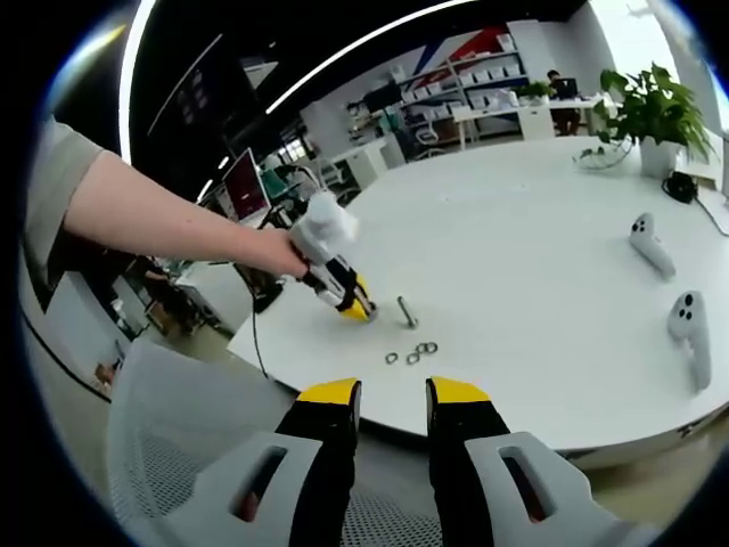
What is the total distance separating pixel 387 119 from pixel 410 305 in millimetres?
4057

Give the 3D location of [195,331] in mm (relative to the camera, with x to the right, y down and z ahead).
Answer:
(-3008, 913, 2899)

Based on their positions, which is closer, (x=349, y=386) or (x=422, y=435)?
(x=349, y=386)

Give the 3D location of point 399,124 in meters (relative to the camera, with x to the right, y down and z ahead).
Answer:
(0.262, -2.528, 3.528)

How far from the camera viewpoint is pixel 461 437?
0.202 feet

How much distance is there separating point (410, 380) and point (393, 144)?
400.9 cm

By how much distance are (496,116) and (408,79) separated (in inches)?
84.17

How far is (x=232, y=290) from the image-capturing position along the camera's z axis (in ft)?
6.321

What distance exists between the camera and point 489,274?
37.2 centimetres

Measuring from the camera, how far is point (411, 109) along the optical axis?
4.589 meters

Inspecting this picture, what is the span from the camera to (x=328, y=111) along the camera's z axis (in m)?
4.849

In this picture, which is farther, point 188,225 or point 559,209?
point 559,209

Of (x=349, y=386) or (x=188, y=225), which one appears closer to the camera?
(x=349, y=386)

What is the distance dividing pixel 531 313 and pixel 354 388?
28.0 cm

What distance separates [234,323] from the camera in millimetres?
1972

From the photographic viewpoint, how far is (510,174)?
62.8 cm

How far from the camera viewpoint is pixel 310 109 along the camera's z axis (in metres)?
4.858

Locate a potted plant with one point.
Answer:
[649, 114]
